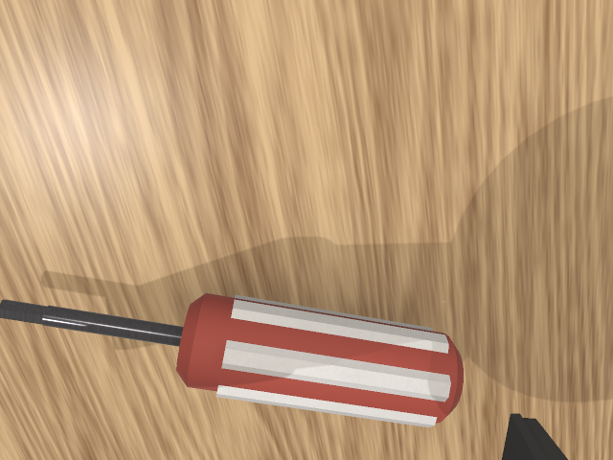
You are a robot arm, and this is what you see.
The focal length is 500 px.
Operator: What's the distance from my viewpoint to the screwdriver at (292, 356)? (Unit: mm) Return JSON.
Robot: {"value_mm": 111}
Operator: What's the distance from my viewpoint to the surface at (110, 88)? (Unit: mm) Return JSON.
Robot: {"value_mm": 109}
Operator: What's the distance from my viewpoint to the surface at (203, 146)? (Unit: mm) Return JSON.
Robot: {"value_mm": 115}
Operator: What's the distance from my viewpoint to the surface at (67, 79)? (Unit: mm) Return JSON.
Robot: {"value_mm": 108}
